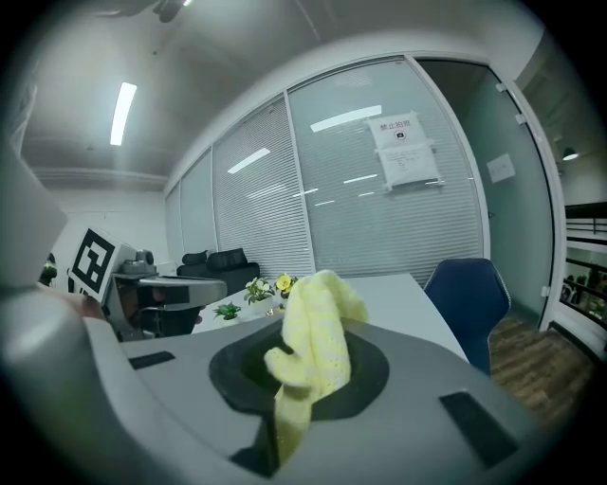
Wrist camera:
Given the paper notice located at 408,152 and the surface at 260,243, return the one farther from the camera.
surface at 260,243
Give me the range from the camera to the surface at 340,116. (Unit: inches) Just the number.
31.7
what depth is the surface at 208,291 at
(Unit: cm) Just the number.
13.1
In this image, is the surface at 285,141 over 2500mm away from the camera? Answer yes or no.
no
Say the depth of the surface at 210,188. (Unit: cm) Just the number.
152.7
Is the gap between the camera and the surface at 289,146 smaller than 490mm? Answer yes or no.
no
